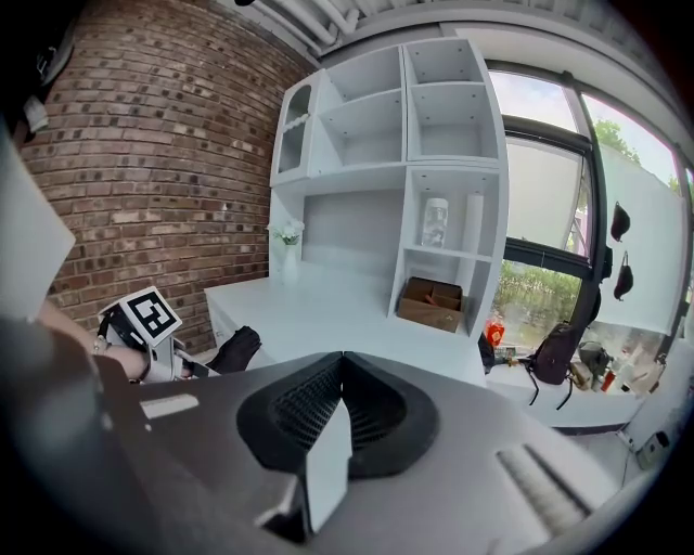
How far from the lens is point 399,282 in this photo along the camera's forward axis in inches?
20.06

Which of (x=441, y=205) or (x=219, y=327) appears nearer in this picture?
(x=441, y=205)

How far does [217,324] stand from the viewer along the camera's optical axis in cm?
55.6

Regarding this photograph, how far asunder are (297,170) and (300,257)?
0.591 meters

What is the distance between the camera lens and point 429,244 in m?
0.449

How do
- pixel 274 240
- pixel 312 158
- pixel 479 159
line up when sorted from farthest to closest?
pixel 274 240 > pixel 312 158 > pixel 479 159

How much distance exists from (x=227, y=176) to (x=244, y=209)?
7.96 inches

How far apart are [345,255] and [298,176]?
49.8cm

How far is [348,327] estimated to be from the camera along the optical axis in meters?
0.470

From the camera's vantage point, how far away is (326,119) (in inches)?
23.23

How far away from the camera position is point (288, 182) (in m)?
0.698

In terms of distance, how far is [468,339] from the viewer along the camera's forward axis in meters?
0.394

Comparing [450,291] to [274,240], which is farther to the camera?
[274,240]

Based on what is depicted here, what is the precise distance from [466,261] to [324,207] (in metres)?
0.826

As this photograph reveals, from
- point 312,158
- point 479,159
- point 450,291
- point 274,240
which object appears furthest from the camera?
point 274,240

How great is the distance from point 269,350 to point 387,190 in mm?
823

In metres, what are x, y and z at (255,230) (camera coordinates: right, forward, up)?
(-0.528, 0.877, 0.246)

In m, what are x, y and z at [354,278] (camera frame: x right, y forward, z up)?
(0.044, 0.852, -0.030)

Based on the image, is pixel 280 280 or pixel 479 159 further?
pixel 280 280

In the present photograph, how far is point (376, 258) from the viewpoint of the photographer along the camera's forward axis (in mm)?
866

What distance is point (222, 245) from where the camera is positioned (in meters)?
0.732

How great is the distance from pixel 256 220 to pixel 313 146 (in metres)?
0.526

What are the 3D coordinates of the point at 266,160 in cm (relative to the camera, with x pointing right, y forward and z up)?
(-47.3, 81.2, 66.5)
